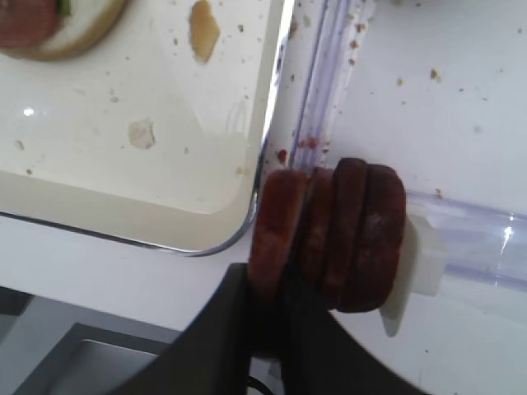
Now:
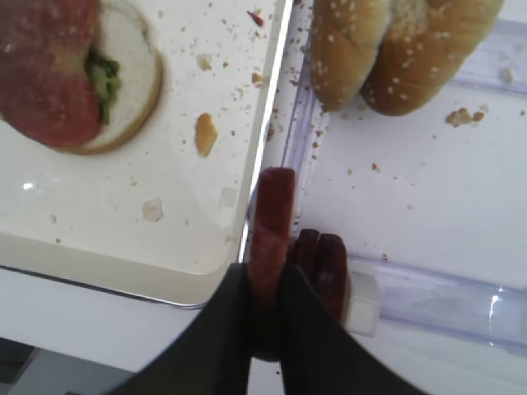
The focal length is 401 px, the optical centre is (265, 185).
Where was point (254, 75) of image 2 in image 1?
out of view
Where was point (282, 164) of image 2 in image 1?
[310, 74]
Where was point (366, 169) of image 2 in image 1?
[423, 79]
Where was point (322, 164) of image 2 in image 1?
[362, 71]
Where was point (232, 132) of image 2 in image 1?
[240, 27]
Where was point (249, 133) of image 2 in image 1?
[264, 29]
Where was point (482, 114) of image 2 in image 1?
out of view
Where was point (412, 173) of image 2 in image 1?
[485, 82]
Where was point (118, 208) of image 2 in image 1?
[98, 132]
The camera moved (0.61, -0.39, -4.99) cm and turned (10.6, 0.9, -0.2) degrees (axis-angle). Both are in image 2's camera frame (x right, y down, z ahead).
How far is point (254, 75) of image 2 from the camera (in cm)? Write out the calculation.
Match in image 1: out of view, so can't triangulate
Depth ~ 21.8 cm
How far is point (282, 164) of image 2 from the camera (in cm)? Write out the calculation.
Match in image 1: (310, 74)
Lens distortion: small
Corrected for the turn = (310, 74) rotated by (-10.6, -0.9, 0.2) degrees = (302, 151)
Shift in x = 302 - 282 = 20 px
Pixels from centre = 302 - 265 = 37 px
Depth = (focal length * move right - pixels from centre * move ahead) / shift = (401 * 0.61 - 37 * (-4.99)) / 20 = (244.61 - (-184.63)) / 20 = 429.24 / 20 = 21.5 cm
